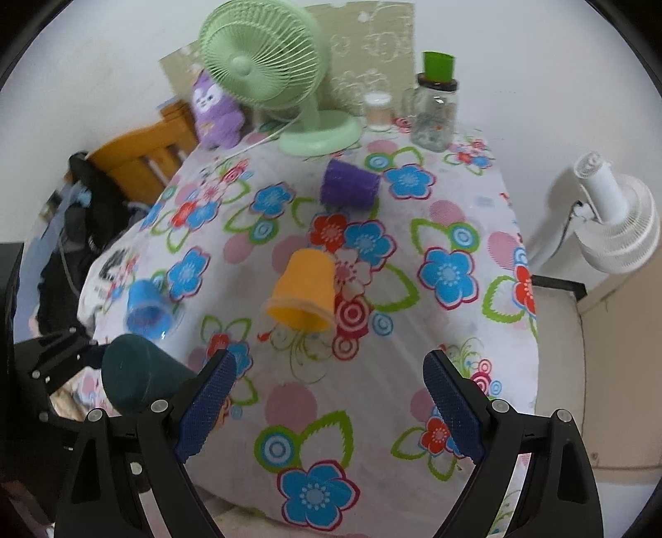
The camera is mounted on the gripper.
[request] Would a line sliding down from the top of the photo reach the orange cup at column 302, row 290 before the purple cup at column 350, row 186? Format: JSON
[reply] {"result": "no"}
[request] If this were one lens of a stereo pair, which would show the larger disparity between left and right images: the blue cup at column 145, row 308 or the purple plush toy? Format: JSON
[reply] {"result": "the blue cup"}
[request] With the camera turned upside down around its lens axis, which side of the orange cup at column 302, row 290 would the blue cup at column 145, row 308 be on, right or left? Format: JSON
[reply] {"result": "right"}
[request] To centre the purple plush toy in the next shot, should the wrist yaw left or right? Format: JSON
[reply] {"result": "left"}
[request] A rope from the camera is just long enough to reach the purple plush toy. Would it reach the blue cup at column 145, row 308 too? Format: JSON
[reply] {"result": "yes"}
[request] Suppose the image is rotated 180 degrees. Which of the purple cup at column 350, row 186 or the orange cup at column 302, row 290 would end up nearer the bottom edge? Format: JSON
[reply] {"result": "the purple cup"}
